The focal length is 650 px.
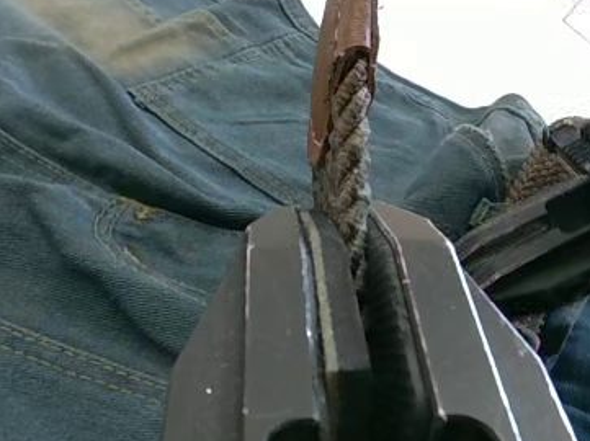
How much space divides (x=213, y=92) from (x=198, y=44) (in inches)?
2.22

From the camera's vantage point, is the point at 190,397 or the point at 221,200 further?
the point at 221,200

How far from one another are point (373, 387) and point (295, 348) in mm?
11

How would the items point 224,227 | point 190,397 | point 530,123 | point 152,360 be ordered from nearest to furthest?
point 190,397 → point 152,360 → point 224,227 → point 530,123

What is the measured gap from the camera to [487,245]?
0.730 feet

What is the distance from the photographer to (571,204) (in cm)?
20.6

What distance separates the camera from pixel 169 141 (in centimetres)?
31.2

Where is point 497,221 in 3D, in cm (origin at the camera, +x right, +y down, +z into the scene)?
(7.1, 0.0, 22.8)

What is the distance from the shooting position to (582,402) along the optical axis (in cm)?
23.1

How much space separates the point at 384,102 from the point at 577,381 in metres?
0.216

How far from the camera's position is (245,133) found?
1.113 feet

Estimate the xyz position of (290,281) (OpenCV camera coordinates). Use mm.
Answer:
(-1, 6, 68)

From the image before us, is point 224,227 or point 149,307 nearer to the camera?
point 149,307

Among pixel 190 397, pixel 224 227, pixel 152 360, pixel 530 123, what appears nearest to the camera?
pixel 190 397

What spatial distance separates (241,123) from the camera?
0.346 metres

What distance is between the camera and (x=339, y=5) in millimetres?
95

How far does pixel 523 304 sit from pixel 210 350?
0.563 ft

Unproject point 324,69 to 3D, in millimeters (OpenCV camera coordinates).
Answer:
(4, -22, 95)

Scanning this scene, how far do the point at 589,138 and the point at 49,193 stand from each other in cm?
19.1

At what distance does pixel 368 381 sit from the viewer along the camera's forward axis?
0.061m

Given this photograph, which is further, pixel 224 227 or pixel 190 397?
pixel 224 227

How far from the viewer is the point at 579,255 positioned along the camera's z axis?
0.666 feet
